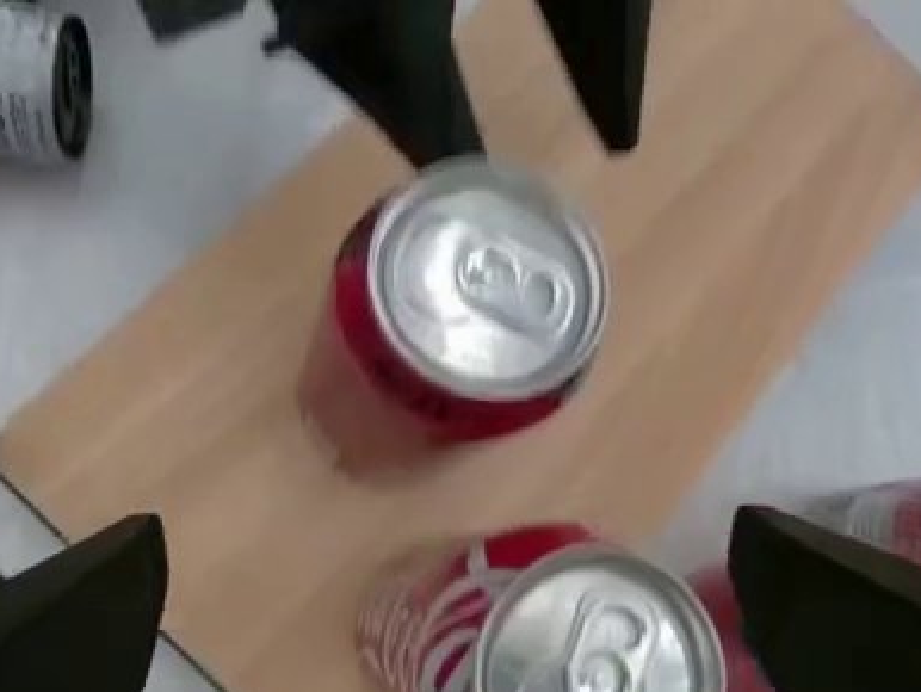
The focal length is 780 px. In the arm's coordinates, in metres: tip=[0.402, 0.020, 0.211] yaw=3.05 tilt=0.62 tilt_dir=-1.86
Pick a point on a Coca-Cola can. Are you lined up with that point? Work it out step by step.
Coca-Cola can: pixel (580, 681)
Where the gripper would land, going straight down: (339, 602)
Offset right in the picture ~ 0.038 m
Offset up in the picture ~ -0.020 m
Picture right, in the arm's axes = (cos(yaw), sin(yaw)) = (cos(3.05), sin(3.05)) = (-0.996, 0.091)
Picture up, in the arm's axes = (-sin(yaw), cos(yaw)) = (-0.091, -0.996)
Move = offset right * picture right + offset up * picture up = 0.038 * (-0.996, 0.091) + (-0.020) * (-0.091, -0.996) = (-0.036, 0.023) m
New position = tip + move = (0.402, 0.020) + (-0.036, 0.023) = (0.366, 0.043) m
Distance to move = sqrt((-0.036)**2 + 0.023**2) = 0.043 m
Lined up (within 0.02 m)? 0.043 >= 0.02, so no
